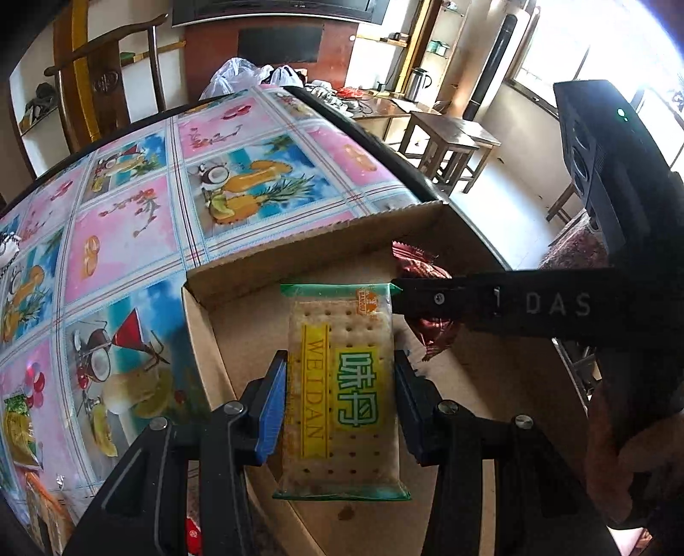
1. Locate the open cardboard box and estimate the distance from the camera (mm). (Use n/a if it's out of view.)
x=299, y=252, 162 millimetres
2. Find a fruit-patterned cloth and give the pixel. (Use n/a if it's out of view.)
x=141, y=223
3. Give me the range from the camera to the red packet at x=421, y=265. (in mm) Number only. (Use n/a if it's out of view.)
142
